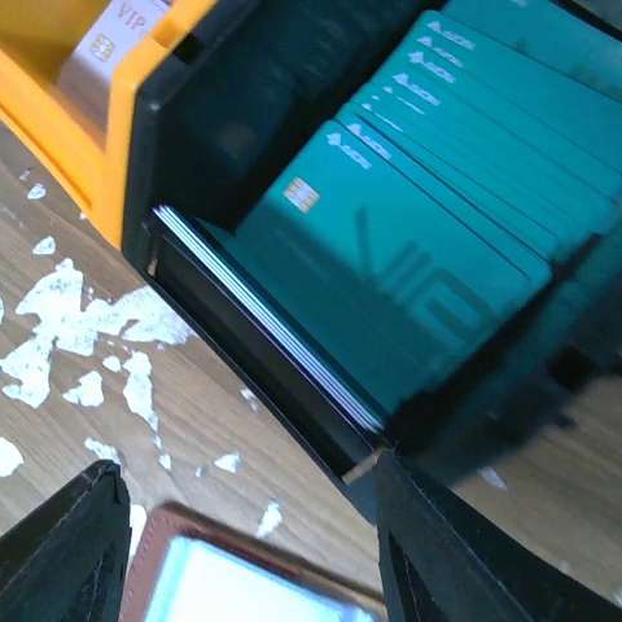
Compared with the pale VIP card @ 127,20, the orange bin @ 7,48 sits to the left in the photo.
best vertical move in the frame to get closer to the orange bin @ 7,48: up
